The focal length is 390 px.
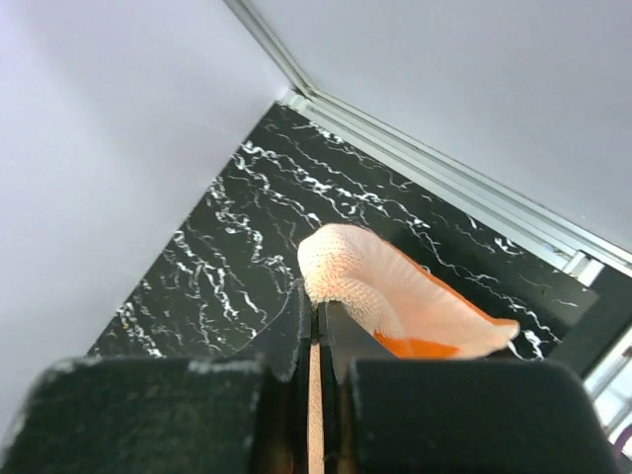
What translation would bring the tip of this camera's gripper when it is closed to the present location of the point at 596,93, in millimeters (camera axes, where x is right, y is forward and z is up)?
(224, 157, 138)

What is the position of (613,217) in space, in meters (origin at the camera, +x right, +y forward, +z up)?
(0.341, 0.444, 0.027)

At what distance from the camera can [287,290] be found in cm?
69.0

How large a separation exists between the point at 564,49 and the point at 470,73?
109 mm

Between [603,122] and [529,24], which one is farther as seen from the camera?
[603,122]

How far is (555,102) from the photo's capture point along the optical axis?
34.5 centimetres

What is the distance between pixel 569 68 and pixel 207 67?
611mm

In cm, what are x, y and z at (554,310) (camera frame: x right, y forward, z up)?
(30.0, 49.0, -8.9)

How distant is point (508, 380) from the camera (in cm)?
3.3

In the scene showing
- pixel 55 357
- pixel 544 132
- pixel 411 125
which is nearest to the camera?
pixel 544 132

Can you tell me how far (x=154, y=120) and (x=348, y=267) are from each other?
2.246 feet

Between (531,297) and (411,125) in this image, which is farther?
(411,125)

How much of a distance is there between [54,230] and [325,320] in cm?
77.1

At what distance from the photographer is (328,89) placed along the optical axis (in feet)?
2.516

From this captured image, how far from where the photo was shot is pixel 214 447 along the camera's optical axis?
1.17 inches

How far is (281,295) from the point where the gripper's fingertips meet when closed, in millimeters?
552

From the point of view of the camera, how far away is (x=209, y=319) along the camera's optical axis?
75.6 centimetres

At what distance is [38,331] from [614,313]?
1.005 meters

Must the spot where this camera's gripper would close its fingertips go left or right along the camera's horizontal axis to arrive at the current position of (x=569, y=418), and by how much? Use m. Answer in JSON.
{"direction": "right", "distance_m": 0.022}

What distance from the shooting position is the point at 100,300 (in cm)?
85.7

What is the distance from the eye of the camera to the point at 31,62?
1.785 feet

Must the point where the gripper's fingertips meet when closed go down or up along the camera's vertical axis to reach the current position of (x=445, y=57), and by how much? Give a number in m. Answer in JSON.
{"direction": "up", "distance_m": 0.210}

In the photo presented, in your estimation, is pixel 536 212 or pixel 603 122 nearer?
pixel 603 122

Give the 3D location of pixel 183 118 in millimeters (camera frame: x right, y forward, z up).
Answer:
(-264, 743, 236)

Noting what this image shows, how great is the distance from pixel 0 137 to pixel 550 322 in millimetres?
816

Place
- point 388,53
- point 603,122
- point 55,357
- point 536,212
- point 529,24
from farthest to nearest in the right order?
1. point 55,357
2. point 536,212
3. point 388,53
4. point 603,122
5. point 529,24

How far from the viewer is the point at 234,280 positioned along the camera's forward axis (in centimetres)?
75.4
